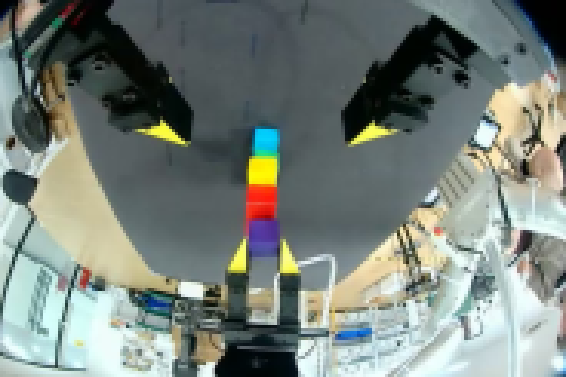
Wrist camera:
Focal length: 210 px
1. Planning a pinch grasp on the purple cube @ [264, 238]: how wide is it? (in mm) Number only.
30
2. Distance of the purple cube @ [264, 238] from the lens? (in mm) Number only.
205
